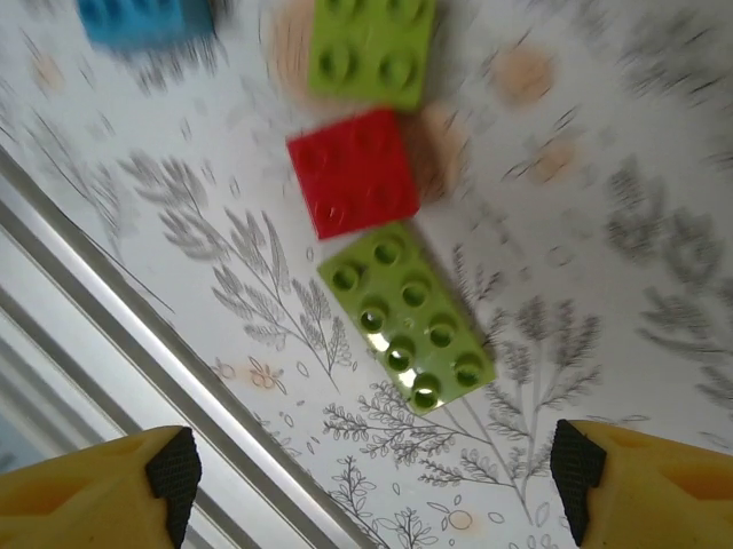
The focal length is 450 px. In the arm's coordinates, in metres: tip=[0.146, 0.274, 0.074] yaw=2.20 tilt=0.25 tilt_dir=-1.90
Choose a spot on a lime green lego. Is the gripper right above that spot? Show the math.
Lime green lego: pixel (383, 280)
Going straight down, the gripper lands at: (397, 341)
Gap right in the image ~ -0.005 m
Gap up in the image ~ 0.021 m
Image right, in the arm's axes = (cos(yaw), sin(yaw)) = (cos(2.20), sin(2.20)) = (-0.589, 0.808)
Image up, in the arm's axes = (-sin(yaw), cos(yaw)) = (-0.808, -0.589)
Move = gap right * image right + gap up * image up = -0.005 * (-0.589, 0.808) + 0.021 * (-0.808, -0.589) = (-0.014, -0.016) m
Target = tip + move = (0.146, 0.274) + (-0.014, -0.016) = (0.132, 0.258) m
Distance to move = sqrt((-0.014)**2 + (-0.016)**2) = 0.021 m
Lined up (within 0.02 m)? 0.021 >= 0.02, so no
